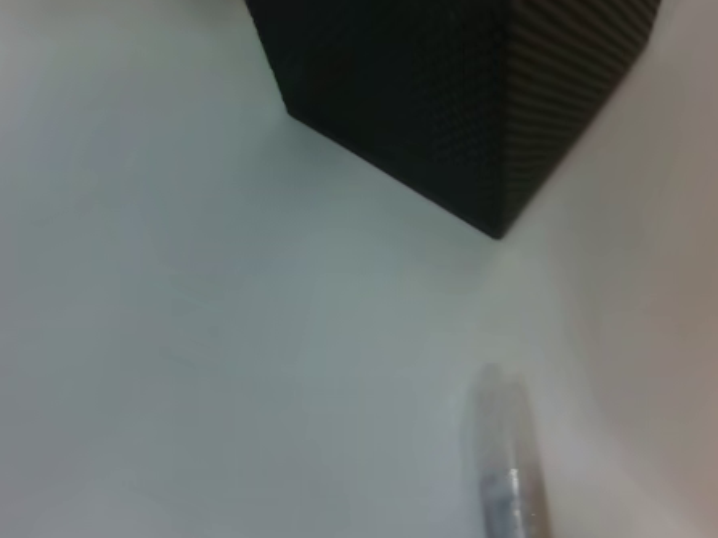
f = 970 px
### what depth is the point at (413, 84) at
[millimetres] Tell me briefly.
The point at (413, 84) sits about 203 millimetres away.

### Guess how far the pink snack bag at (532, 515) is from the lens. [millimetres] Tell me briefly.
I can't answer that: there isn't a pink snack bag in the photo.

